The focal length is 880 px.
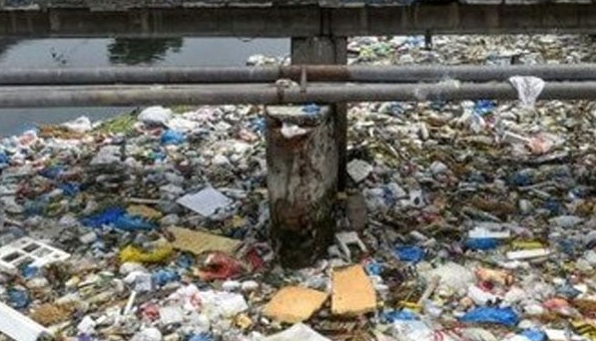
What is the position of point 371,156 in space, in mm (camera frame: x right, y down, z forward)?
(739, -137, 8831)

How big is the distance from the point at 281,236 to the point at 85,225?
6.29ft

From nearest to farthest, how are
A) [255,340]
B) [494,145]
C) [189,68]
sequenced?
1. [255,340]
2. [189,68]
3. [494,145]

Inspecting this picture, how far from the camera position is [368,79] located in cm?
685

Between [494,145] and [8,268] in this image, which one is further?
[494,145]

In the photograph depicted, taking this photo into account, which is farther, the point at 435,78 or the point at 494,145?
the point at 494,145

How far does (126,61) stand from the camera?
14.3 metres

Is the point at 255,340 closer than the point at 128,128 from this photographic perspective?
Yes

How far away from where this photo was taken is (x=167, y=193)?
826 centimetres

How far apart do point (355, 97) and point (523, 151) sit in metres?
3.11

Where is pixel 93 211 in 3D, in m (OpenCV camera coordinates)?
(-1.82, 0.36, 7.98)

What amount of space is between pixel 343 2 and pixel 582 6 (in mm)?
2115

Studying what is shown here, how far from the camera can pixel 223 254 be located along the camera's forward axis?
7082 millimetres

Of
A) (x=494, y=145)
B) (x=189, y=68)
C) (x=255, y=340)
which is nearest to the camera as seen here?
(x=255, y=340)

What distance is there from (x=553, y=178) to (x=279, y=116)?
10.3 ft

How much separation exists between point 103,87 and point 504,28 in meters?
3.40

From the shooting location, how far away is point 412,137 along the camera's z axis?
372 inches

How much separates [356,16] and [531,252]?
2462 millimetres

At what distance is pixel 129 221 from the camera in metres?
7.70

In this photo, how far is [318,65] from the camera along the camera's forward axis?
7.18 m

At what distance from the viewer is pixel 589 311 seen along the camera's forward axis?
20.2 ft

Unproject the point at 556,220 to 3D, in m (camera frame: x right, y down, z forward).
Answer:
(2.23, 0.43, 7.50)

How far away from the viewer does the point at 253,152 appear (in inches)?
362
